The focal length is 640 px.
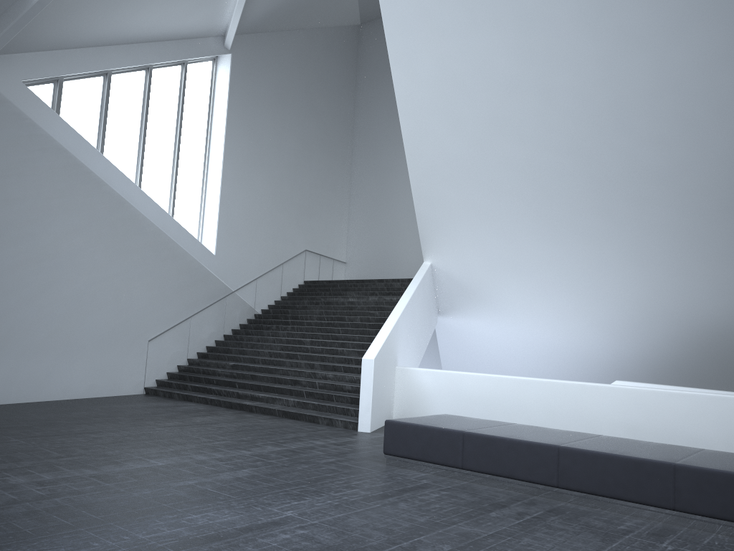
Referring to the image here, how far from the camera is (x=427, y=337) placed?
16.6 m

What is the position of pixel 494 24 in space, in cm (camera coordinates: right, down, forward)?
(209, -413, 1044)

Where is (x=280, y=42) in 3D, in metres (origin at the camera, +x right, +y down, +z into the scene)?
(-2.83, -7.62, 20.81)

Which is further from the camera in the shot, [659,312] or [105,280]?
[105,280]

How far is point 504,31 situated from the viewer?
10.4 meters

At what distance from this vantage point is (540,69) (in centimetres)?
1052

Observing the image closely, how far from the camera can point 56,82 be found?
1351 centimetres

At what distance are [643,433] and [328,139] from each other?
677 inches

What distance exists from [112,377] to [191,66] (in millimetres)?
8804

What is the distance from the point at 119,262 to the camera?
14461 millimetres

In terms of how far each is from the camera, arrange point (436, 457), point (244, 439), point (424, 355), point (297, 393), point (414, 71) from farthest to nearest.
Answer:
1. point (424, 355)
2. point (297, 393)
3. point (414, 71)
4. point (244, 439)
5. point (436, 457)

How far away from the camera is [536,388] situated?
35.9ft

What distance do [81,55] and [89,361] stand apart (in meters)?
6.49

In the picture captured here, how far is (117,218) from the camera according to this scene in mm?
14384

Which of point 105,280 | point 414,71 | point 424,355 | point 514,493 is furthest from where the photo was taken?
point 424,355

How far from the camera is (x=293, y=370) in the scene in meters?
14.2

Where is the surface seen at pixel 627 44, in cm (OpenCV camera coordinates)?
(382, -339, 931)

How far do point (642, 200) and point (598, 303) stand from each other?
3.29 meters

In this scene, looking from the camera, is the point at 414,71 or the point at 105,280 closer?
the point at 414,71

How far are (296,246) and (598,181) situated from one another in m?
12.4

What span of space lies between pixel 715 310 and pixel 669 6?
595cm

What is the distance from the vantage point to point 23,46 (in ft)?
39.2

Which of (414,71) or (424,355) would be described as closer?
(414,71)
